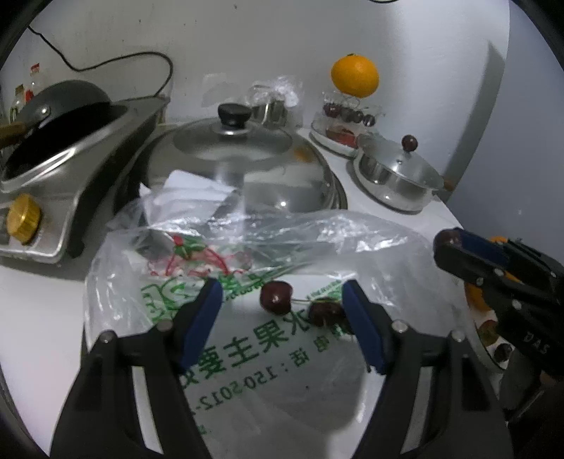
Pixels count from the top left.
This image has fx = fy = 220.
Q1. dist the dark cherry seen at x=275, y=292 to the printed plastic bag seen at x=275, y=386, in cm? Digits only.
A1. 7.4

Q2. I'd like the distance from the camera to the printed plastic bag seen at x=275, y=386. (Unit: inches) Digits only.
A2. 5.0

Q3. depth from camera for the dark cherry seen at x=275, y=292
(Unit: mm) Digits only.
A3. 163

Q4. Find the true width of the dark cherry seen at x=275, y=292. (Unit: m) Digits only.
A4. 0.025

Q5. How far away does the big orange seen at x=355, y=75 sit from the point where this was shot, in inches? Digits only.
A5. 11.9

